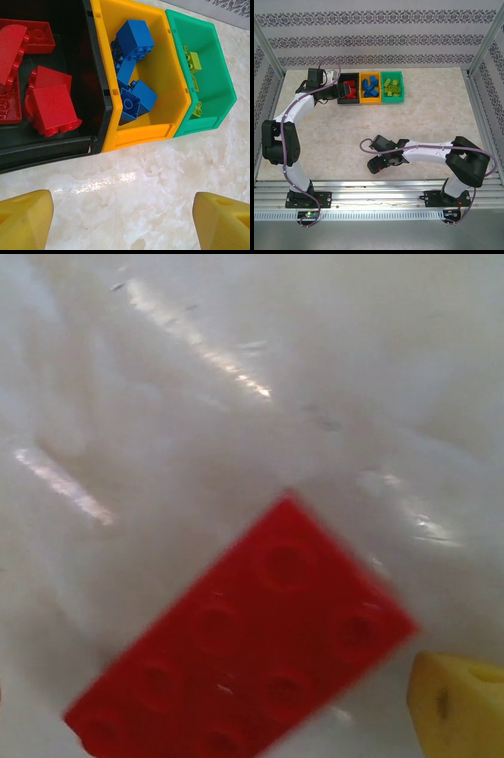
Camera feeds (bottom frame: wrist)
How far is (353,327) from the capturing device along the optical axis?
0.091 m

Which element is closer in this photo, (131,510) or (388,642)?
(388,642)

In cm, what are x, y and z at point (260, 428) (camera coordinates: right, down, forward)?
(0.2, -1.6, 9.5)

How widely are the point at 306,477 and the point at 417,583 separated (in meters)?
0.030

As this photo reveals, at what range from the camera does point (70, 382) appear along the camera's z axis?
9.8cm

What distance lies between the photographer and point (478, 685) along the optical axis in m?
0.079

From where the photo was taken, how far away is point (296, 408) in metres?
0.094

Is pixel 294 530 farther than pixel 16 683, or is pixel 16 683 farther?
pixel 16 683

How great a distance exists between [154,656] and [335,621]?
0.033m

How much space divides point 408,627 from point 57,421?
0.081 meters

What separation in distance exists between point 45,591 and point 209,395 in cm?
6.0

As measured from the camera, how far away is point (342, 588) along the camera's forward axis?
0.079m

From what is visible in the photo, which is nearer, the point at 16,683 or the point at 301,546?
the point at 301,546

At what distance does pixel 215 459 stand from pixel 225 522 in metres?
0.013

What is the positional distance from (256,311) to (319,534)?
4.6 centimetres

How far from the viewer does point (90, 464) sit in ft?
0.329

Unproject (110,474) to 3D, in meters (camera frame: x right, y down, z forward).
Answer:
(-0.031, -0.007, 0.100)

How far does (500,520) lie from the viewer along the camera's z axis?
9.3cm

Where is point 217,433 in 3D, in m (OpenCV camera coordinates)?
(-0.007, -0.015, 0.096)

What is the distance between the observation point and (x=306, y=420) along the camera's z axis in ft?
0.309

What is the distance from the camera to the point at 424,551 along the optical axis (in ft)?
0.314
